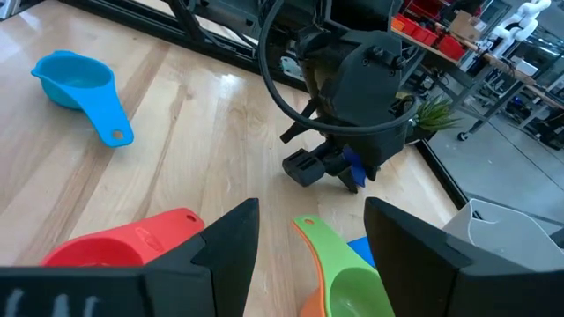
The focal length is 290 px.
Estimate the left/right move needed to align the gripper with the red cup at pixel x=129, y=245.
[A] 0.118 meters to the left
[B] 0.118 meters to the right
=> [A]
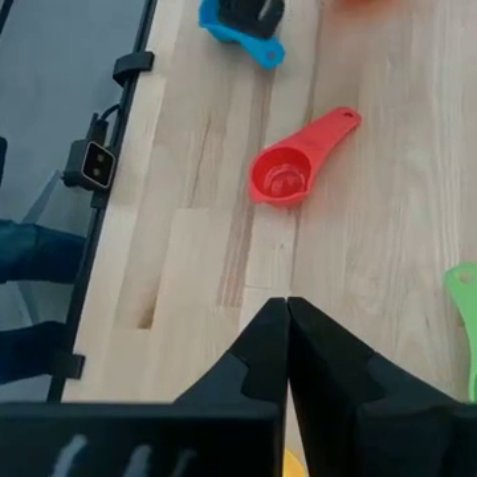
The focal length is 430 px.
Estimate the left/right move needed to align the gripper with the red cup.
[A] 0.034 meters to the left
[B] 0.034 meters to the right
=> [B]
